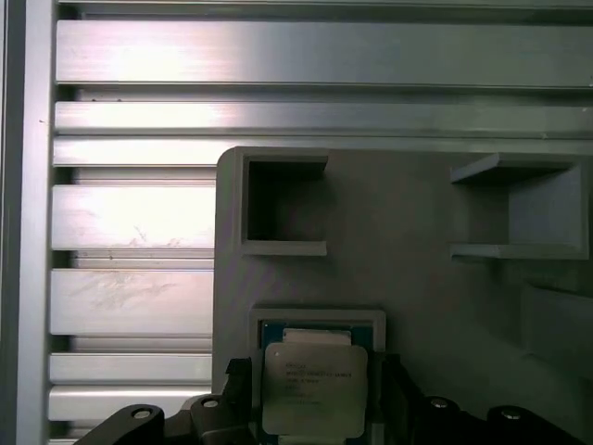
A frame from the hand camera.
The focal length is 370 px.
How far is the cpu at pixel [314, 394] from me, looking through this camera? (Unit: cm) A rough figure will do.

15

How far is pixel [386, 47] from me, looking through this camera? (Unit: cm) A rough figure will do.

18

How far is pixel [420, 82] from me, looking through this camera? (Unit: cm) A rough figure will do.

18

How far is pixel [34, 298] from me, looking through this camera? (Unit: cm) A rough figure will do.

17

